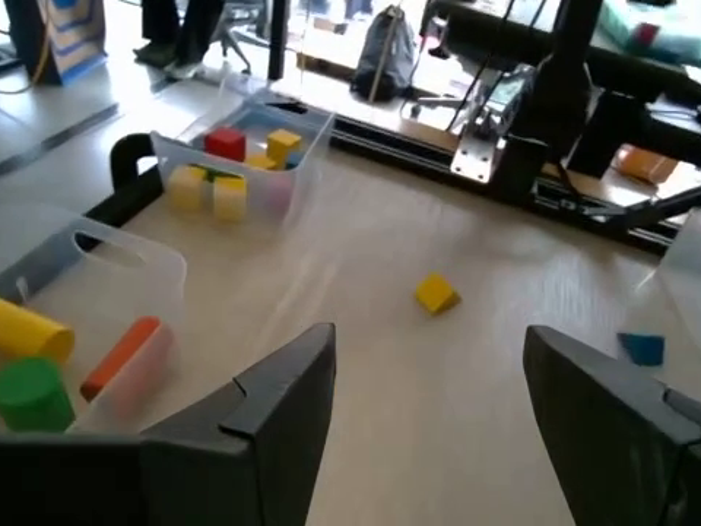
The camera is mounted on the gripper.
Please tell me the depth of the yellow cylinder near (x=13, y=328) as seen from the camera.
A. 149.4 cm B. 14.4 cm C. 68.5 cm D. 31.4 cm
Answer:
D
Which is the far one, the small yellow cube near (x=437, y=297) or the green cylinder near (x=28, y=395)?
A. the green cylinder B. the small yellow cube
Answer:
B
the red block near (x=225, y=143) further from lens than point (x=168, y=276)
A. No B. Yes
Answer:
B
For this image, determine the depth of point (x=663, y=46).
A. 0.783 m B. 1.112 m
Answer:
A
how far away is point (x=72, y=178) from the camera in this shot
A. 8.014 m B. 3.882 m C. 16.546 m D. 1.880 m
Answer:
D
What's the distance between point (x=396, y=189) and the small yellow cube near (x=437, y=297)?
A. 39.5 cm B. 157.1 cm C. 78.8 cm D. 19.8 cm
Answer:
D
